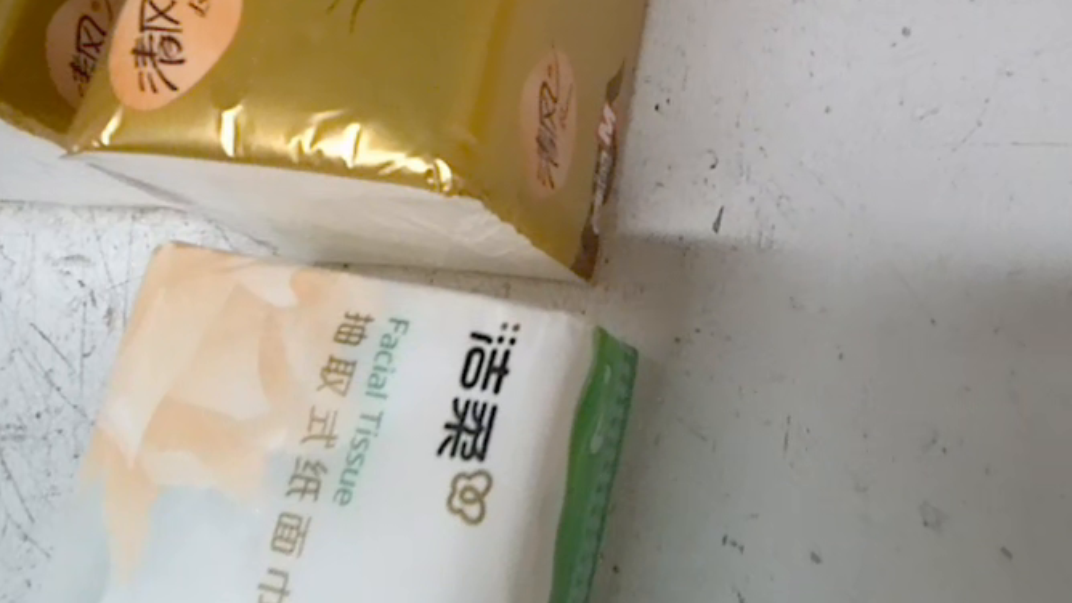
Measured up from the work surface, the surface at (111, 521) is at 0.055 m.
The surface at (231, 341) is 0.055 m above the work surface.
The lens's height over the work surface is 0.229 m.
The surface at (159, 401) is 0.056 m above the work surface.
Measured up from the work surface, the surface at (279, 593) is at 0.055 m.
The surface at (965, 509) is 0.000 m above the work surface.
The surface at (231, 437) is 0.056 m above the work surface.
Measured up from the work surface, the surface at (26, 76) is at 0.061 m.
